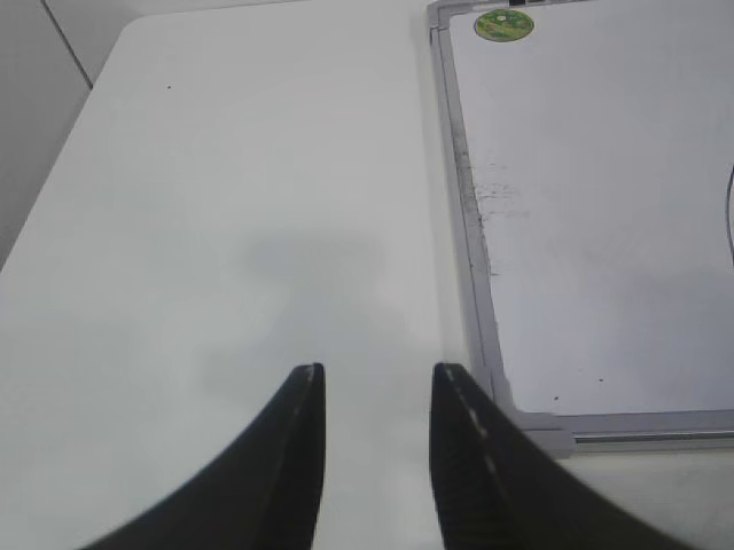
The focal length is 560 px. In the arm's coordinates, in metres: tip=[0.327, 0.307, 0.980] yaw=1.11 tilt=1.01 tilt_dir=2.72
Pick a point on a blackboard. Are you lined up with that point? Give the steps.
Blackboard: at (595, 228)
Spot straight below the gripper: below the picture
Offset right in the picture: about 0.137 m
Offset up in the picture: about 0.200 m
Picture right, in the arm's axes = (cos(yaw), sin(yaw)) = (cos(1.11), sin(1.11)) = (0.445, 0.896)
Picture up, in the arm's axes = (-sin(yaw), cos(yaw)) = (-0.896, 0.445)
Move = offset right * picture right + offset up * picture up = 0.137 * (0.445, 0.896) + 0.200 * (-0.896, 0.445) = (-0.118, 0.212) m
Target = tip + move = (0.327, 0.307) + (-0.118, 0.212) = (0.209, 0.519) m
Distance to move = sqrt((-0.118)^2 + 0.212^2) = 0.243 m
Lined up (within 0.02 m)? 0.243 >= 0.02, so no
